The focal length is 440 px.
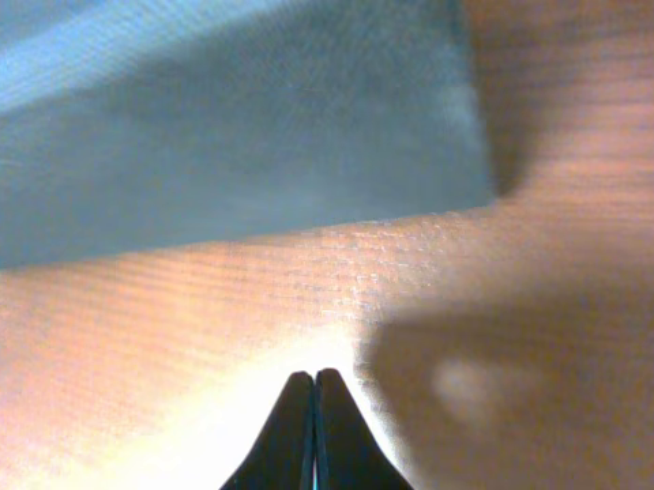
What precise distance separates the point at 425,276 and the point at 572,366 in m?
0.038

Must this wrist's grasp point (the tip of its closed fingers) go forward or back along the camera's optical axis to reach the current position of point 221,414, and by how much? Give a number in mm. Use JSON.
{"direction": "forward", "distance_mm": 36}

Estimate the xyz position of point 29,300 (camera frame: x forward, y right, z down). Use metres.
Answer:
(0.173, -0.121, 0.022)

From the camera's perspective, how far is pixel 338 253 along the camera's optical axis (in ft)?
0.410

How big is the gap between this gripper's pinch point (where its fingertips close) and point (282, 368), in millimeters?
32

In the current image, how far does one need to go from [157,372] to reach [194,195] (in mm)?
59

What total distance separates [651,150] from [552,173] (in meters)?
0.020

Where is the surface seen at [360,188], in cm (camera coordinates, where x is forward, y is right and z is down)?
(12.4, 0.9, -1.6)

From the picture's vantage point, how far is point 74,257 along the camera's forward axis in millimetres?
166

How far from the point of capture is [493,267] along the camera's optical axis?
0.357ft

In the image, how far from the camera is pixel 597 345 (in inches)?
3.86

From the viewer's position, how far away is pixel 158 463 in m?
0.136

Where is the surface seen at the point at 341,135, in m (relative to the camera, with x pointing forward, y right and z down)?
(0.119, 0.004, -0.029)

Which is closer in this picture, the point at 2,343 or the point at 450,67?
the point at 450,67

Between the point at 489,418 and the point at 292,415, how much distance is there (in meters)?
0.055

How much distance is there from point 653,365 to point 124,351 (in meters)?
0.148

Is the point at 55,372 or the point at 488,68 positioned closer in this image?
the point at 488,68

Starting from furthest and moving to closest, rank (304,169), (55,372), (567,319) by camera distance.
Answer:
1. (55,372)
2. (304,169)
3. (567,319)

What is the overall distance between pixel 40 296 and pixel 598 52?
0.202m

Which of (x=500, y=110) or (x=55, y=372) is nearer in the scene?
(x=500, y=110)

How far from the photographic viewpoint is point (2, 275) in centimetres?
18.2

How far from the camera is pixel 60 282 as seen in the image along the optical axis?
0.548 ft

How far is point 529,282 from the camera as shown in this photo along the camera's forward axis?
0.105 metres

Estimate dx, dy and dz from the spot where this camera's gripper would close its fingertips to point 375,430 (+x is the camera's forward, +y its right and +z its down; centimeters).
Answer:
(1.8, 1.7, 1.3)

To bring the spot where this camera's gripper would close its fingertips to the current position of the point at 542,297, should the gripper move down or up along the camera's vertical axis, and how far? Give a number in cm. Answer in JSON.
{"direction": "up", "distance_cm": 2.2}

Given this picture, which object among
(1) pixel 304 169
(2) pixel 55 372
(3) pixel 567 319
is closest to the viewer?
(3) pixel 567 319

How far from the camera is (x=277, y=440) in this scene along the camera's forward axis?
0.210ft
